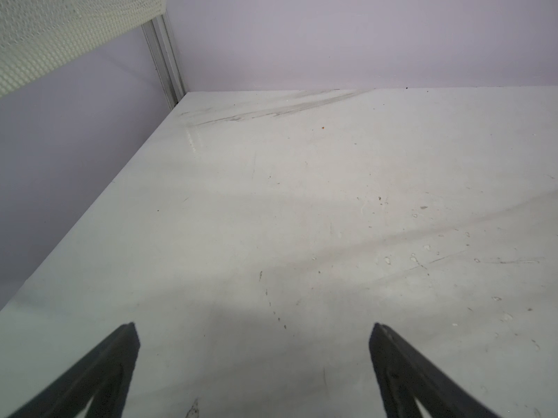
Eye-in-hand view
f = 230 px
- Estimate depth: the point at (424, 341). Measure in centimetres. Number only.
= 15.3
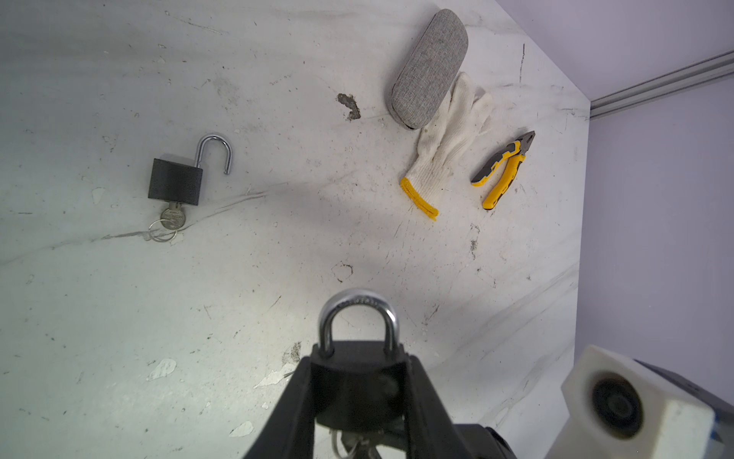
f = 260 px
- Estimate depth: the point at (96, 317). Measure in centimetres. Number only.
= 18.1
